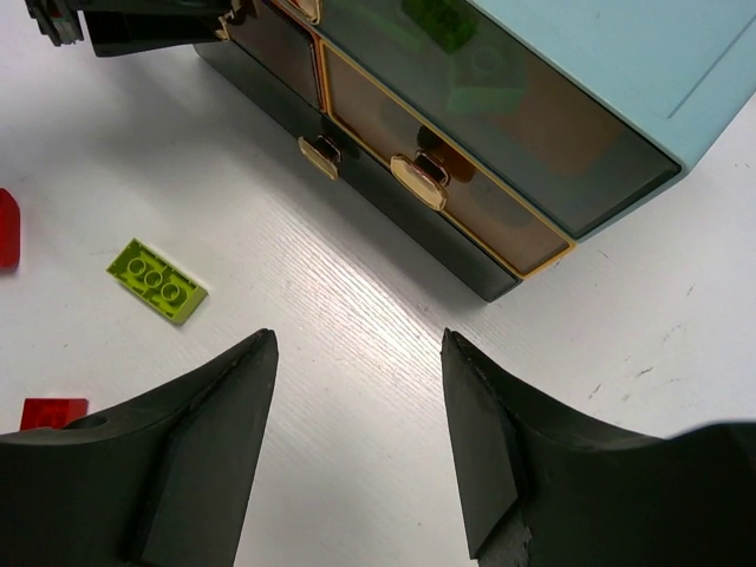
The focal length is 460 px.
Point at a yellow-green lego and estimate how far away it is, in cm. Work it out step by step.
Location: (148, 277)
Edges: (119, 254), (193, 310)
Span in the image = √((193 − 119)² + (310 − 254)²) = 93 px
Physical span ≈ 6.8 cm
Depth = focal length × physical span ÷ span in the image = 460 × 6.8 ÷ 93 = 33.6 cm
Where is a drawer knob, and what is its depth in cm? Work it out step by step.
Location: (414, 176)
Edges: (392, 157), (444, 203)
Span in the image = √((444 − 392)² + (203 − 157)²) = 69 px
Physical span ≈ 3.8 cm
Depth = focal length × physical span ÷ span in the image = 460 × 3.8 ÷ 69 = 25.3 cm
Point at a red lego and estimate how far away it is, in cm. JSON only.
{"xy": [8, 207], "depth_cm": 35.4}
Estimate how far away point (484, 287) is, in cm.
32.7
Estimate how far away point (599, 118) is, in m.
0.13
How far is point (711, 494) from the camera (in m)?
0.04
